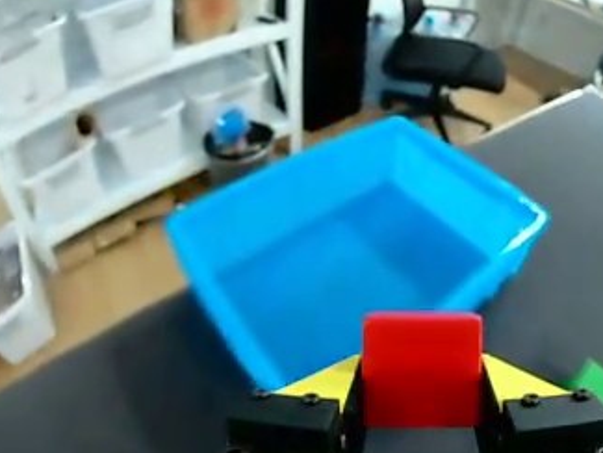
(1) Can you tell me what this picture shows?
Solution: A gripper holds a red block near an open blue bin on a dark table, with white shelves of bins and an office chair in the background.
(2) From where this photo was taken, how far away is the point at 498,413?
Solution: About 7.4 cm from the camera.
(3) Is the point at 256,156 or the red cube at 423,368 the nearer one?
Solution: The red cube at 423,368 is closer.
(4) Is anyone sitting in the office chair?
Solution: No, it's unoccupied.
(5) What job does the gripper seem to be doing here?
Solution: Moving a block, probably into the bin.
